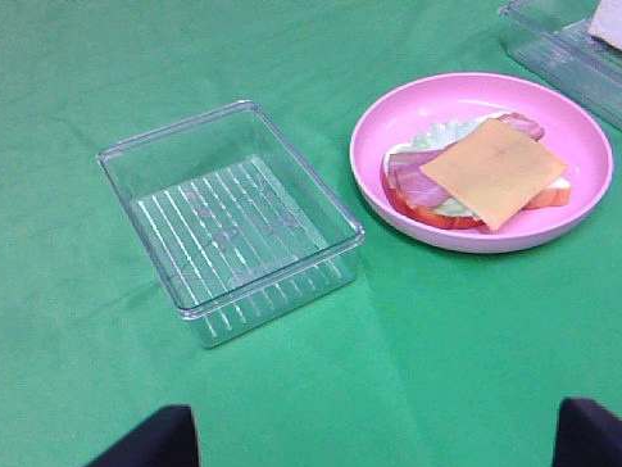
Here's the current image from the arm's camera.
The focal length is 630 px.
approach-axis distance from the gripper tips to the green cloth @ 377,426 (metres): 0.233
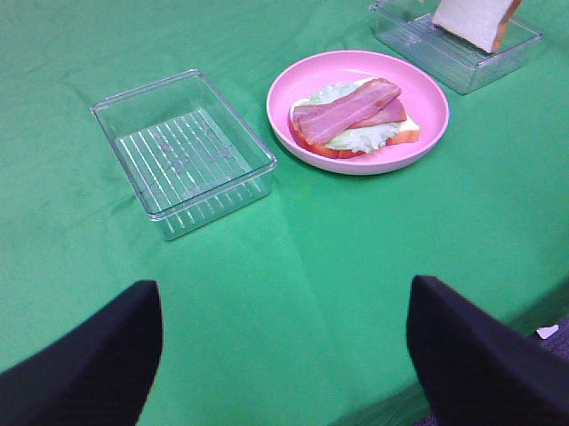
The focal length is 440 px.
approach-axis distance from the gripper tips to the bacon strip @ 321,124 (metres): 0.388
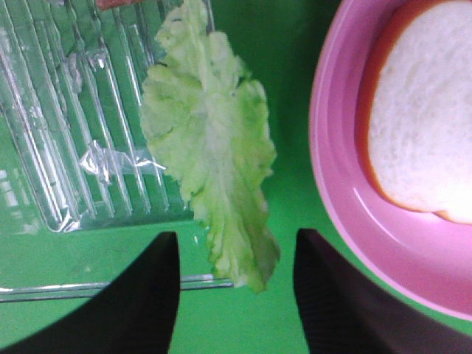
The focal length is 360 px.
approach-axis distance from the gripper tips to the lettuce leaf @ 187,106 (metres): 0.067
